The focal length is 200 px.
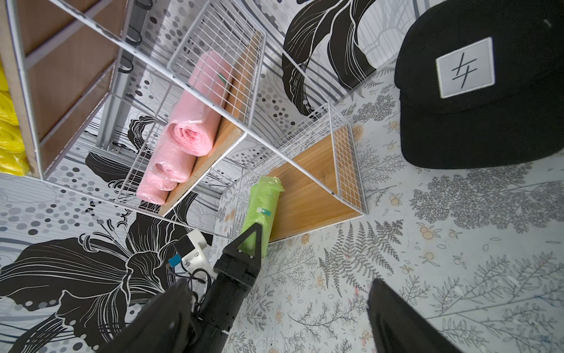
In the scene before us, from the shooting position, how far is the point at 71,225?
539 mm

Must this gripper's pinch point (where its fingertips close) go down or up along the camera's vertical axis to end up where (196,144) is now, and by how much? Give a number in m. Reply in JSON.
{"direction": "up", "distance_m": 0.086}

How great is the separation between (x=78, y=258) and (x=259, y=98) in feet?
2.049

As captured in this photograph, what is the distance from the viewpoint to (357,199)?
0.332 meters

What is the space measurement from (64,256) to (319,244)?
0.648 metres

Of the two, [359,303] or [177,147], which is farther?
[359,303]

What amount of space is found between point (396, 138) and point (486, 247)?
0.184 metres

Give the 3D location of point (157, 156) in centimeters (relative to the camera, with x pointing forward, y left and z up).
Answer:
(25.2, 15.5, 2.4)

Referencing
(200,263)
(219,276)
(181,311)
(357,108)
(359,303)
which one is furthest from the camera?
(357,108)

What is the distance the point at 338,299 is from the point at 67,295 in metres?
0.651

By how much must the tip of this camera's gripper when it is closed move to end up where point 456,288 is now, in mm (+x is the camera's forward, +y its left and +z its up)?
(127, -198, -67)

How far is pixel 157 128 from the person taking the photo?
24.29 inches

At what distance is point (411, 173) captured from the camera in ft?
0.993

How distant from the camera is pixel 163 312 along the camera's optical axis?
74 mm

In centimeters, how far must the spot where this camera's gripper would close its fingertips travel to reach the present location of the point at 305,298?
31.0

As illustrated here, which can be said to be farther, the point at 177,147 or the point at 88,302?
the point at 88,302

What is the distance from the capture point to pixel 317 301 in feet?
1.111

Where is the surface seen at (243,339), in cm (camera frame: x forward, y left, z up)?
(43.3, 7.7, -33.4)

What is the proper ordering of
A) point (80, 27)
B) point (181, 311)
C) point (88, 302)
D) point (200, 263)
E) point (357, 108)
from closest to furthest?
1. point (181, 311)
2. point (80, 27)
3. point (200, 263)
4. point (357, 108)
5. point (88, 302)

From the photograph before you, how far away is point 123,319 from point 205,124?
63.5cm

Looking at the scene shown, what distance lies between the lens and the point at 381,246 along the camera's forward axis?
296 mm

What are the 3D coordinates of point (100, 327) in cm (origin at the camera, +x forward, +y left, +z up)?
(50.6, 46.0, -36.2)

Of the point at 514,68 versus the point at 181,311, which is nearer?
the point at 181,311

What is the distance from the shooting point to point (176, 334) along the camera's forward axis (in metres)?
0.083

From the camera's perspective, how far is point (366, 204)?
1.101 ft

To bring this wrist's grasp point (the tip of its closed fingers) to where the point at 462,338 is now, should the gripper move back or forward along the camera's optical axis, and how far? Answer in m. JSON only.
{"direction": "forward", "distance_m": 0.110}

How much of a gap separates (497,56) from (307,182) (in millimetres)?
322
